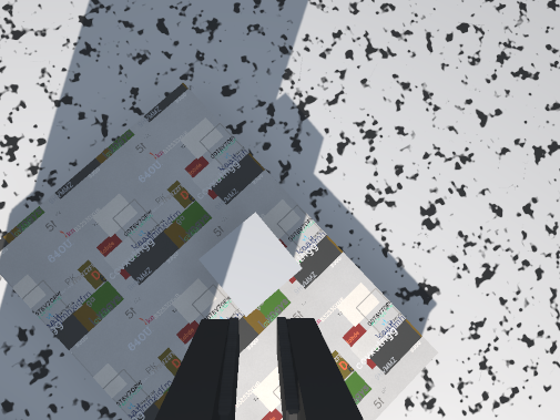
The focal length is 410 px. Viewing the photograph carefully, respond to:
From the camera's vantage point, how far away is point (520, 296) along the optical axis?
25.9 centimetres

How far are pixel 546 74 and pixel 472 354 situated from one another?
18.6 centimetres

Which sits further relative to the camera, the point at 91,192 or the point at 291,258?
the point at 91,192

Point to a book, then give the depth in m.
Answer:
(158, 290), 0.218 m

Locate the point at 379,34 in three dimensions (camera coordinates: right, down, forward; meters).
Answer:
(0.064, -0.113, 0.263)

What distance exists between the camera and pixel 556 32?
0.277m

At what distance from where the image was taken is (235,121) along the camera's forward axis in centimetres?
24.9

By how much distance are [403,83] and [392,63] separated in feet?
0.048

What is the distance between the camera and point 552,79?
0.274 m

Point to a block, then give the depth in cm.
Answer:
(250, 264), 19.0 cm

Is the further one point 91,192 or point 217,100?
point 217,100

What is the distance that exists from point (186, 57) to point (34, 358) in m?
0.197

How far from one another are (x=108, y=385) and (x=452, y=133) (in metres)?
0.249

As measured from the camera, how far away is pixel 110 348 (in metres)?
0.213

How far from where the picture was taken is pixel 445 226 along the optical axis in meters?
0.258

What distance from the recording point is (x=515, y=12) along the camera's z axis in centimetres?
27.5

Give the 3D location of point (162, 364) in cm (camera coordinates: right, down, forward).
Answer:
(-6.2, 8.2, 21.5)

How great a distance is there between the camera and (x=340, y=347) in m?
0.226
